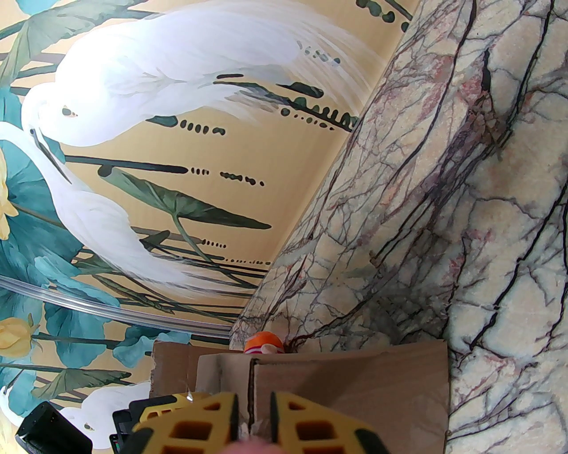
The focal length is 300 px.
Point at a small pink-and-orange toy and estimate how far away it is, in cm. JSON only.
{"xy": [265, 342], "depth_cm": 46.6}
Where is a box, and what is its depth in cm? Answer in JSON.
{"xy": [393, 388], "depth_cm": 15.6}
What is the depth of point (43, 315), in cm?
78.5
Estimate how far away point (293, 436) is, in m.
0.058
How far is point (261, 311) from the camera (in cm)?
67.3
